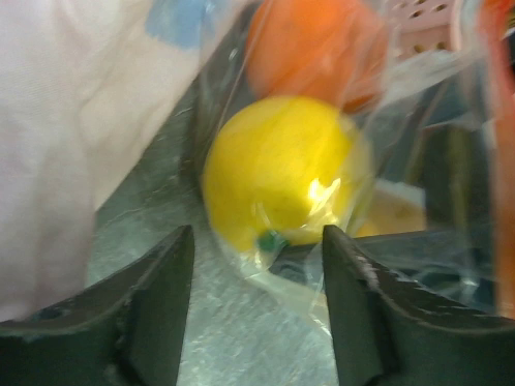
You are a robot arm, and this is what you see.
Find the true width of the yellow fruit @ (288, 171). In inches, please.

2.8 inches

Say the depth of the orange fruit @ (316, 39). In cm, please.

18.6 centimeters

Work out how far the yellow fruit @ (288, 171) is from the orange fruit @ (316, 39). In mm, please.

72 millimeters

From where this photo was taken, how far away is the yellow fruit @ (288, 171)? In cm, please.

15.2 centimeters

